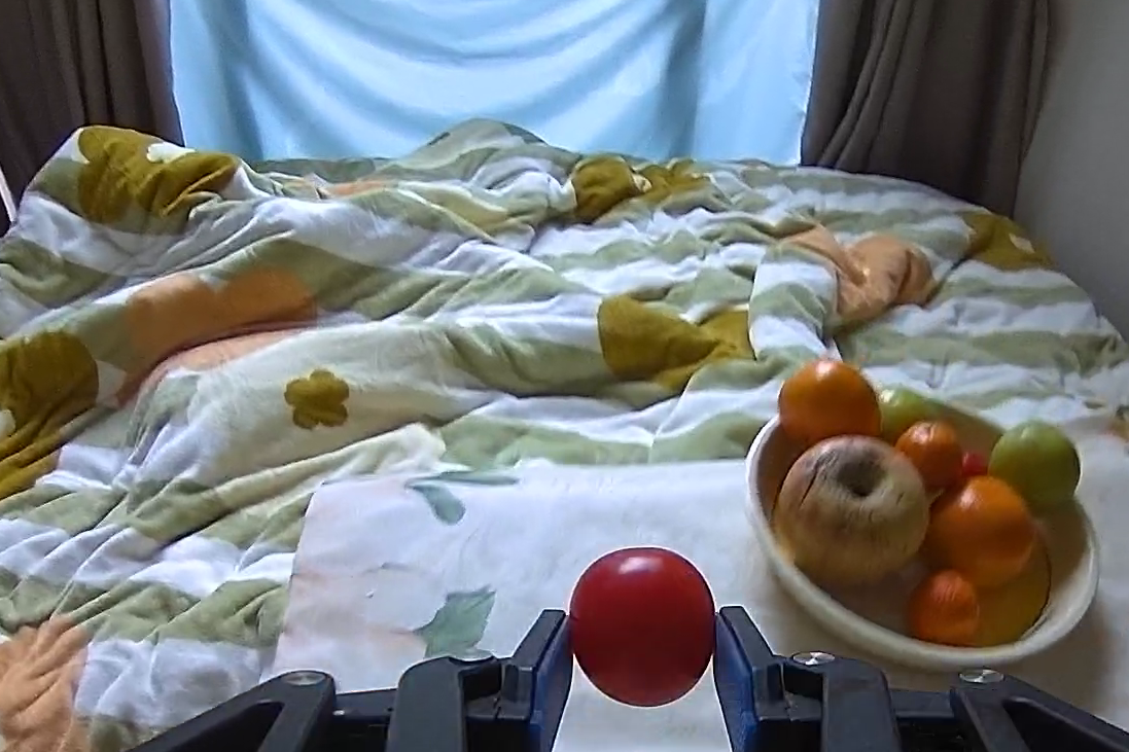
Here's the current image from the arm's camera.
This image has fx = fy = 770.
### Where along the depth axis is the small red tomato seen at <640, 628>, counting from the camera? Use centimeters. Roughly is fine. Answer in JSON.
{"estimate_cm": 14}

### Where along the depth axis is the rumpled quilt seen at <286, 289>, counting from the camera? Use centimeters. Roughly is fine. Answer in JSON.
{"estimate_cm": 79}

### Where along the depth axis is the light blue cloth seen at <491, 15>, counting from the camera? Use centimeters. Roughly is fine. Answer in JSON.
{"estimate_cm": 127}

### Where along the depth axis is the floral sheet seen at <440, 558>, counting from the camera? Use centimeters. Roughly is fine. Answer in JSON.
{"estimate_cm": 37}

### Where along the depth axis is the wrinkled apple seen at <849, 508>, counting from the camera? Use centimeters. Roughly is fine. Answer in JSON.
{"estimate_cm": 33}

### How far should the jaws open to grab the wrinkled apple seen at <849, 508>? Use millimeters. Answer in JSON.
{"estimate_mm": 73}

